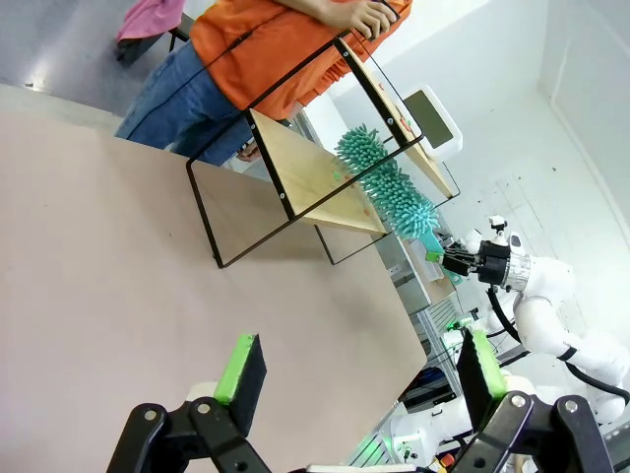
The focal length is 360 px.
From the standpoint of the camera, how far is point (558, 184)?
2914mm

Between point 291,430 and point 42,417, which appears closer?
point 42,417

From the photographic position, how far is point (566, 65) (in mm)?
2208

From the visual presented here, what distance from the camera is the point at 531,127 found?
10.020ft

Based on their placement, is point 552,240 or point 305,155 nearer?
point 305,155

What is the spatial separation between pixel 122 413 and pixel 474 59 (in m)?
2.89

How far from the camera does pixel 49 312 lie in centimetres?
28.9

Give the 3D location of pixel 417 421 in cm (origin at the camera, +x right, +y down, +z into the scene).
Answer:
(30.6, 53.2, 93.7)

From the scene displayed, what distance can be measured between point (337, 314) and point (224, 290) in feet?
1.07

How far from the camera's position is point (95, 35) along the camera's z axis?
169.4 centimetres

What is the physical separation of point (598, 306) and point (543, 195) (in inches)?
48.89

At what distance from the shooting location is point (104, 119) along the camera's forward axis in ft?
5.14

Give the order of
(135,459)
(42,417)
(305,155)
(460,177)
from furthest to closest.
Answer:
(460,177) > (305,155) > (42,417) > (135,459)

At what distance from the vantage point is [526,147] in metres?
3.10

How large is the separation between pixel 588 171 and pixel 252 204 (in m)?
3.52

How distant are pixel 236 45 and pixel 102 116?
50.00 inches

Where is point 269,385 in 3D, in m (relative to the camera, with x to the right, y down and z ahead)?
(-0.069, 0.217, 0.507)

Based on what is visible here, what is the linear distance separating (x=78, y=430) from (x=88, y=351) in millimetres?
87

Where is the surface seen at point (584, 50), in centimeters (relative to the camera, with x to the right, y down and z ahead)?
(202.0, -143.2, 182.7)

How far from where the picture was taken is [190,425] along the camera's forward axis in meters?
0.10

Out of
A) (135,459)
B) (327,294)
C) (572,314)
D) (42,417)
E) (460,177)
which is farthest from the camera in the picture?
(460,177)

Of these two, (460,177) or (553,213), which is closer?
(553,213)

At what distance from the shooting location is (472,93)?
8.915 ft
